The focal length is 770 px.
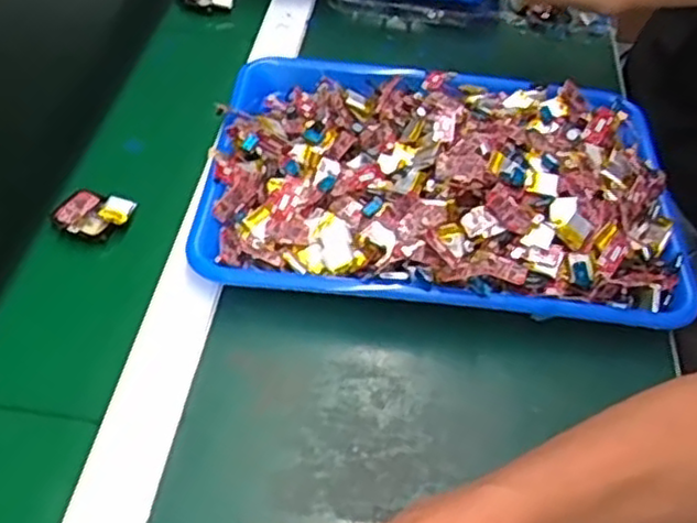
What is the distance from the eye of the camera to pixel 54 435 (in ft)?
1.43

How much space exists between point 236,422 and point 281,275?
0.313 ft

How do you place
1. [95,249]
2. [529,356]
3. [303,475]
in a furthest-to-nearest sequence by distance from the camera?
[95,249]
[529,356]
[303,475]

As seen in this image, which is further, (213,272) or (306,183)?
(306,183)

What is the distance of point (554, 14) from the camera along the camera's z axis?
0.74m

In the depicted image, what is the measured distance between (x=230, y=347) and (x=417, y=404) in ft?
0.38

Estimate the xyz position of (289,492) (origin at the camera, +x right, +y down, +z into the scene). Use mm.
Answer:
(-32, 125, 420)

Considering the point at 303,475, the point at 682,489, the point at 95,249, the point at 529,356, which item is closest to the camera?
the point at 682,489

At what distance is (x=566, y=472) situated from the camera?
363 mm

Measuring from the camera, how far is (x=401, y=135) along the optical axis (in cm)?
59.4

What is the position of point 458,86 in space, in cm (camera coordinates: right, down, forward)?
(8.8, -14.0, 61.7)

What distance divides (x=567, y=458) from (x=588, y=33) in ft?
1.65

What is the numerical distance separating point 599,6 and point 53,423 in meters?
0.54

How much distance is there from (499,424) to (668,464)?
0.11 m

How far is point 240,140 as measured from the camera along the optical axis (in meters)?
0.55

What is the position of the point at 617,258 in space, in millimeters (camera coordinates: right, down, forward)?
(170, -2, 486)

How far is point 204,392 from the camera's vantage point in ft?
1.46

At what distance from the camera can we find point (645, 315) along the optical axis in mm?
479

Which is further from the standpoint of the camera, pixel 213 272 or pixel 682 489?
pixel 213 272

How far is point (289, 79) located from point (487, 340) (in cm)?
29.1

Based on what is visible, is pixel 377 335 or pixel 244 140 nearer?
pixel 377 335

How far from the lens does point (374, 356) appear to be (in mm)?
476

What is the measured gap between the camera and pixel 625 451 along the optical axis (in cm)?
36.9
